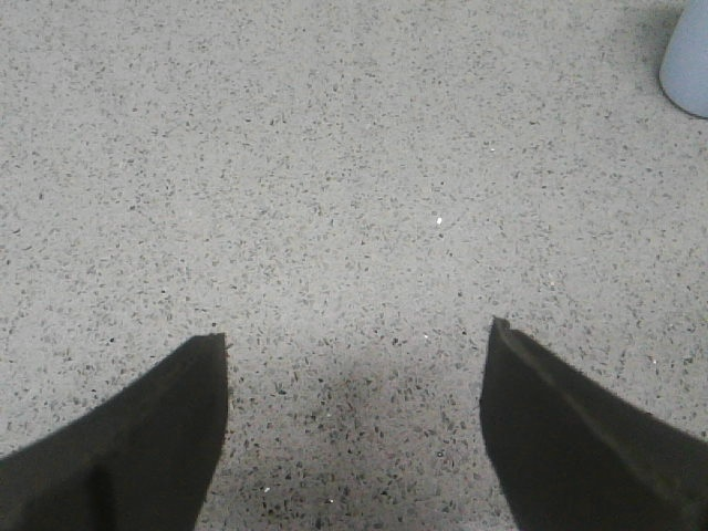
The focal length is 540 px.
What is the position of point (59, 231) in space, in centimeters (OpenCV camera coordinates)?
(-15.0, -0.5, 27.7)

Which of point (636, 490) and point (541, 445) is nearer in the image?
point (636, 490)

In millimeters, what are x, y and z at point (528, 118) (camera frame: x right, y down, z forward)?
(101, -71, 317)

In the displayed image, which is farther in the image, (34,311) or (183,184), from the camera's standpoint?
(183,184)

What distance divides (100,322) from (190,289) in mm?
43

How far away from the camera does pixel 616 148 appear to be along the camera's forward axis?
1.014ft

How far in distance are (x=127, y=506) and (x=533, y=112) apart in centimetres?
30.1

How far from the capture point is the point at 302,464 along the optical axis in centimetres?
23.2

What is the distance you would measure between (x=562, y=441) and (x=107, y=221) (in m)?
0.26

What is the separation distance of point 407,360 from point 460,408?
0.103 feet

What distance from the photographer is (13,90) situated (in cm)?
31.6

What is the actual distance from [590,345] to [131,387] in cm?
22.6

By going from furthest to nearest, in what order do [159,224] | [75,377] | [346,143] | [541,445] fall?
[346,143]
[159,224]
[75,377]
[541,445]

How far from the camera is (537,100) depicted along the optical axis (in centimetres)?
32.3

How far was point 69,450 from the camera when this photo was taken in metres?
0.07

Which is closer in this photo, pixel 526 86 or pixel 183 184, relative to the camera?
pixel 183 184

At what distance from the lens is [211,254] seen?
273 millimetres

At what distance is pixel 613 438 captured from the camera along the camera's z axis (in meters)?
0.07

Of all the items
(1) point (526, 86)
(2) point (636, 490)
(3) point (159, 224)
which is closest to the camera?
(2) point (636, 490)

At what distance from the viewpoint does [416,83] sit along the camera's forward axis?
1.071ft

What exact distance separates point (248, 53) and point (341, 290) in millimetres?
164

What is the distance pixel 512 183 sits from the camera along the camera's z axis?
297mm

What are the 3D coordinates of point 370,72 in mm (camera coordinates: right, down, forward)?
(9, -102, 329)
